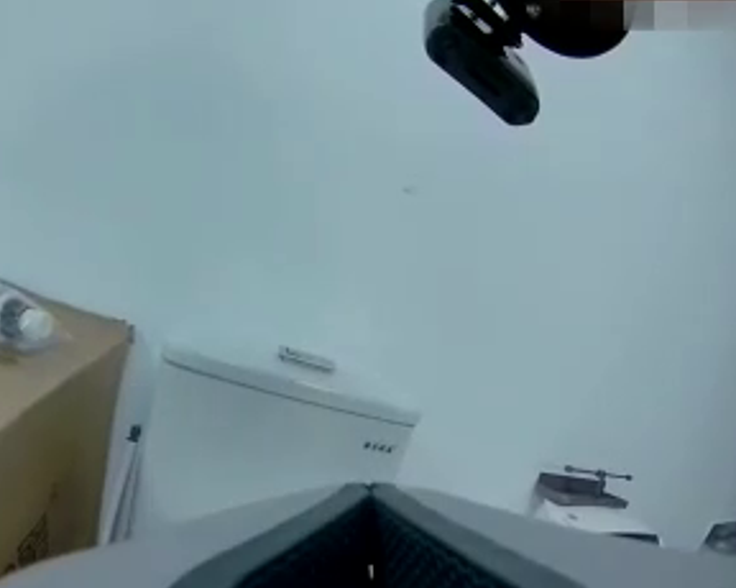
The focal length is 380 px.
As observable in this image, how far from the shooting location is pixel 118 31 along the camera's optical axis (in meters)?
0.537

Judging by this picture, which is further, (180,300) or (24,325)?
(180,300)

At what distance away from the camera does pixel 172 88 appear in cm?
57.7

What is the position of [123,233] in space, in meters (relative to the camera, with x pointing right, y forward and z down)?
(-0.413, 0.583, -0.103)

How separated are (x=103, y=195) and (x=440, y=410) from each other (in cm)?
75.3

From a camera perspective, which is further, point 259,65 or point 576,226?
point 576,226

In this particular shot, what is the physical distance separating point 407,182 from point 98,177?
54.9 centimetres

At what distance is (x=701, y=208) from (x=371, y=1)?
3.536ft

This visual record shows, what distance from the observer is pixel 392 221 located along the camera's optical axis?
0.701m

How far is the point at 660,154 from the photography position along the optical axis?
86.6cm

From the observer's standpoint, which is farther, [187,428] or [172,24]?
[172,24]

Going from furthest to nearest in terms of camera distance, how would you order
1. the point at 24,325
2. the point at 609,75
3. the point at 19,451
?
1. the point at 609,75
2. the point at 24,325
3. the point at 19,451

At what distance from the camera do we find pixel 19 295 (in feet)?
1.355

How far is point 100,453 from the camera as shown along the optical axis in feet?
1.829

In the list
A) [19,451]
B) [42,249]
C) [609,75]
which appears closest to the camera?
[19,451]

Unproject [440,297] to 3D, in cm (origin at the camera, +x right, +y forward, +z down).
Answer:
(14.2, 74.1, 0.7)

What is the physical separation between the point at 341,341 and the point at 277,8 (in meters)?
0.630

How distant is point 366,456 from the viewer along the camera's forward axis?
0.512 metres

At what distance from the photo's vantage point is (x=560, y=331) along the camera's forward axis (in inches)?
32.56

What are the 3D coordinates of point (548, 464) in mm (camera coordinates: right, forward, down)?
(451, 866, 424)

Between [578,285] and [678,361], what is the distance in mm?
520

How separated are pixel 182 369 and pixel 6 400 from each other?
200 millimetres

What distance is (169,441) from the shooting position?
17.68 inches
